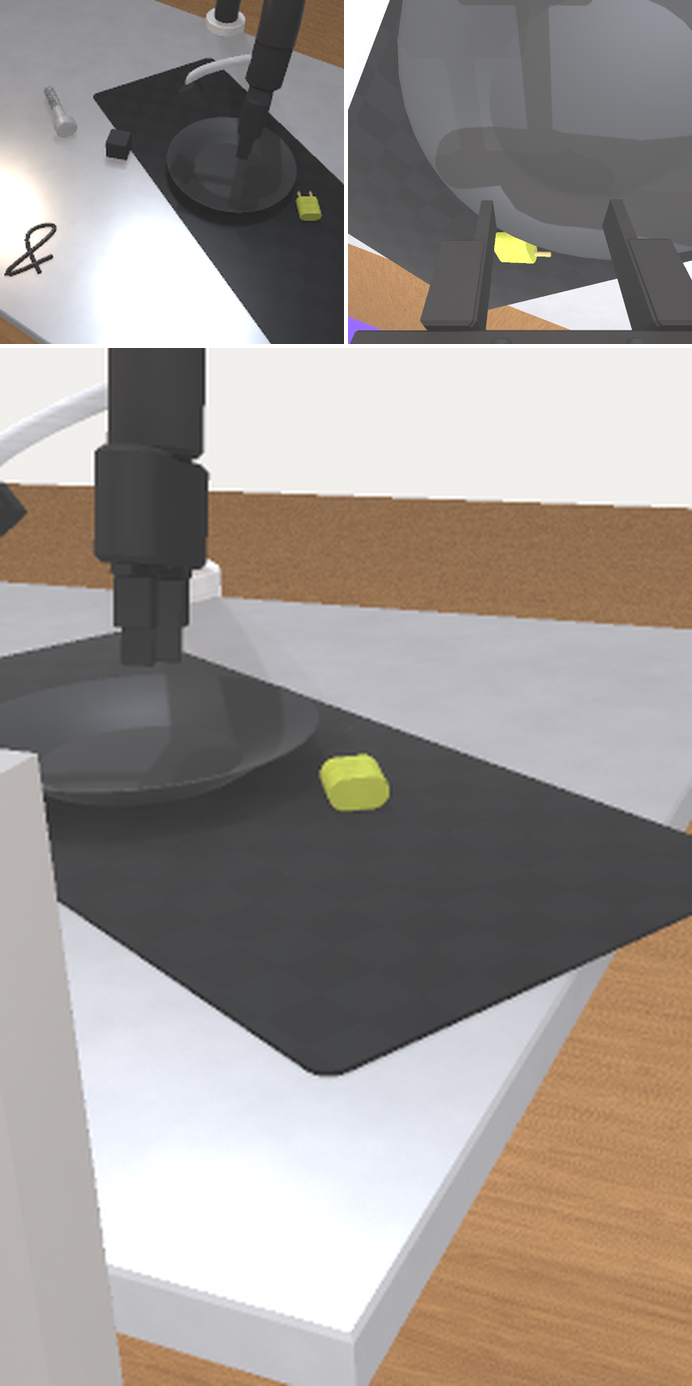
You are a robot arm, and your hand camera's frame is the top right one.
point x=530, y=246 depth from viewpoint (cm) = 22.8
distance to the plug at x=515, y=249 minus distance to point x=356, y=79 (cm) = 4.1
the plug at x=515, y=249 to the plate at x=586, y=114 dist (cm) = 13.6
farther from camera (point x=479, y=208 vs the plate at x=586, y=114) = point x=479, y=208
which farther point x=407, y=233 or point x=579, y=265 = point x=407, y=233
